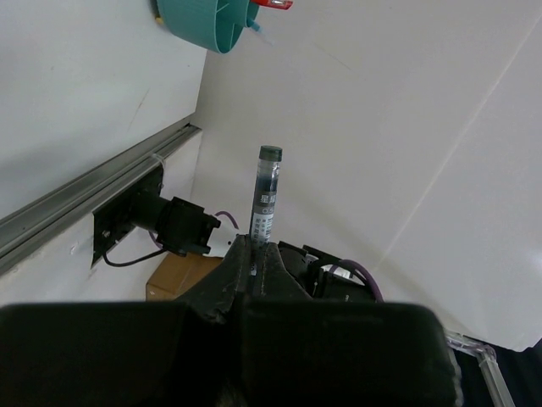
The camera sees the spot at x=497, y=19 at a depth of 57.8 cm.
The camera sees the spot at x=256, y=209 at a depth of 14.4 cm.
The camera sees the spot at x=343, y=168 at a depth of 76.7 cm.
